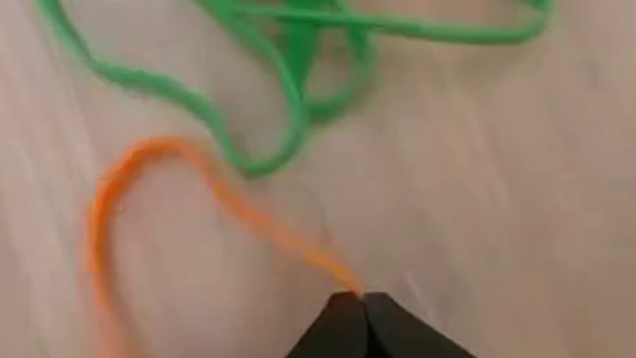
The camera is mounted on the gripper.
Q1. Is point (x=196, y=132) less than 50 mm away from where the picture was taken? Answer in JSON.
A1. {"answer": false}

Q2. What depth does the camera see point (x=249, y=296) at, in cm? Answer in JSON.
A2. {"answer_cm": 11.4}

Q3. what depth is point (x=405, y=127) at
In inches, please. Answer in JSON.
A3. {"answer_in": 4.7}

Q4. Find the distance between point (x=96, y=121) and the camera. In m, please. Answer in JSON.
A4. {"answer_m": 0.120}

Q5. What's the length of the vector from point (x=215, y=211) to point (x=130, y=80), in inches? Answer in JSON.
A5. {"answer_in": 1.2}

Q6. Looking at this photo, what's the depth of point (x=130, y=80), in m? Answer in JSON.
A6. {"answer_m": 0.120}

